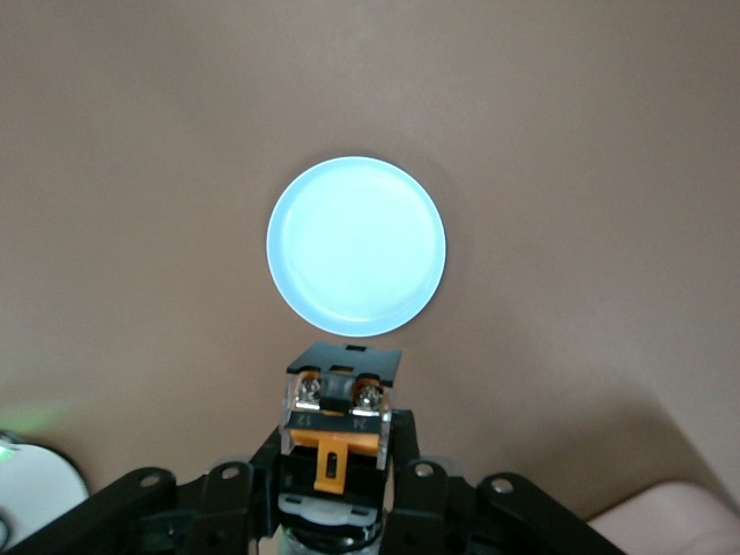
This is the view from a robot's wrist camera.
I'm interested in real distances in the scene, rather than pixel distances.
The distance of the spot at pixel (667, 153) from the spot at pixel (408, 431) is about 42.6 cm.
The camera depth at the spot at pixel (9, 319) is 54.7 cm.
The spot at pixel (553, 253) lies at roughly 45.5 cm from the camera.
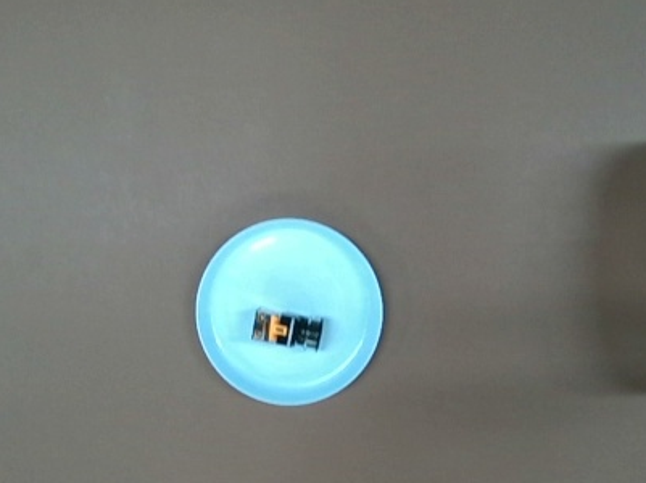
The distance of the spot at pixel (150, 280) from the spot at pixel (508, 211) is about 37.0 cm.
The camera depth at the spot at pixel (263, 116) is 63.8 cm.
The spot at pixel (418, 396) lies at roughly 63.4 cm from the camera.
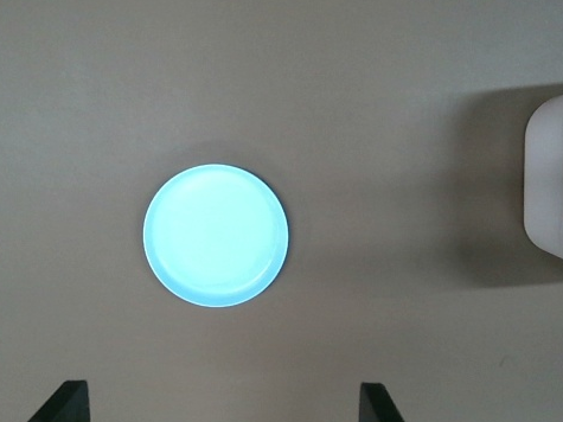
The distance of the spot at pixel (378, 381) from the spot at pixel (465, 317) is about 14.8 cm.
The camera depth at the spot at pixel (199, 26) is 56.9 cm.
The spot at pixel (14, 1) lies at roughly 55.2 cm from the camera.
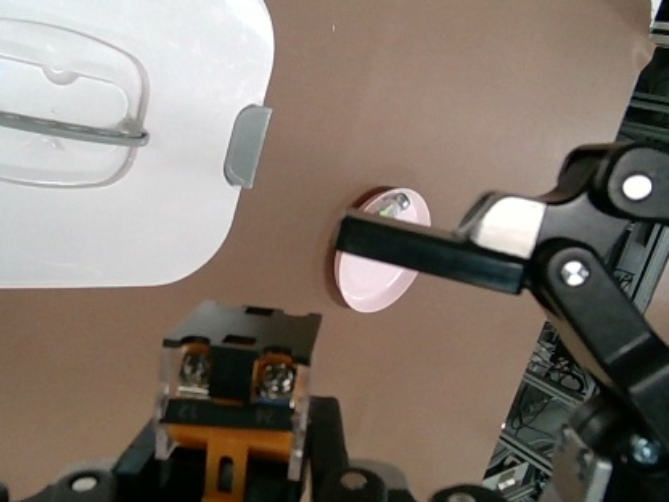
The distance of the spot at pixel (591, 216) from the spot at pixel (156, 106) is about 29.9 cm.
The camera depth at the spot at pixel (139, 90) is 39.2 cm.
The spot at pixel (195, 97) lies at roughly 42.2 cm from the camera.
